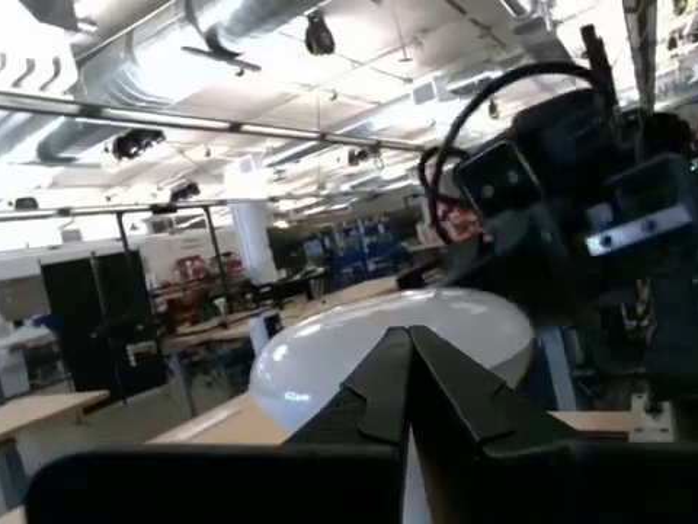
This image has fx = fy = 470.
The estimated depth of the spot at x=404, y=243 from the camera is 5.22m.
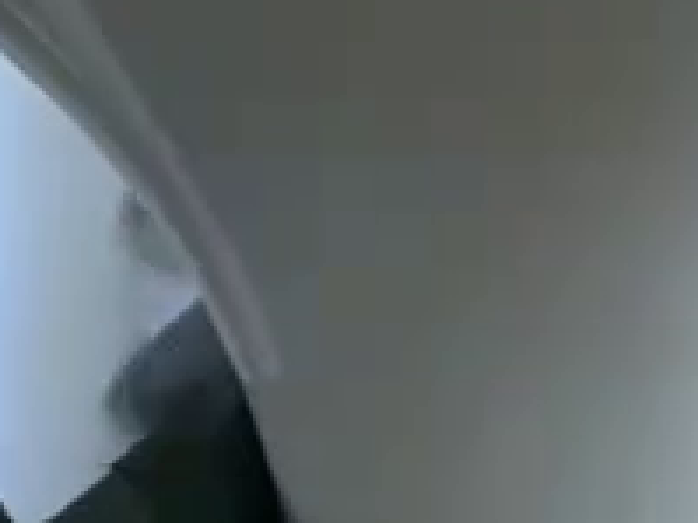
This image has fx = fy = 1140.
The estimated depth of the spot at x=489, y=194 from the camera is 0.06m.
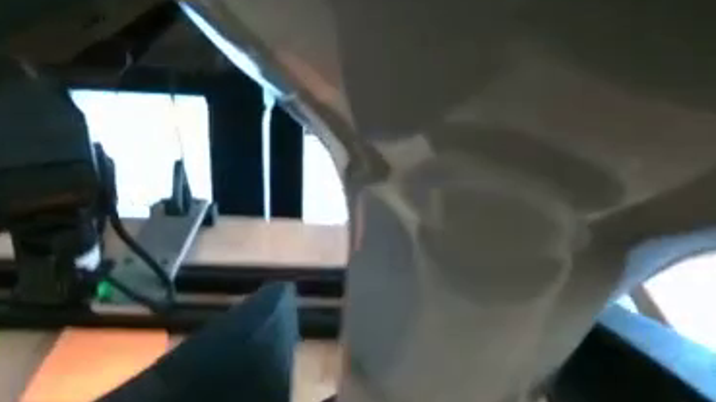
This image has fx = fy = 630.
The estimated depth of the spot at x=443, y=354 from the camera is 0.08m.
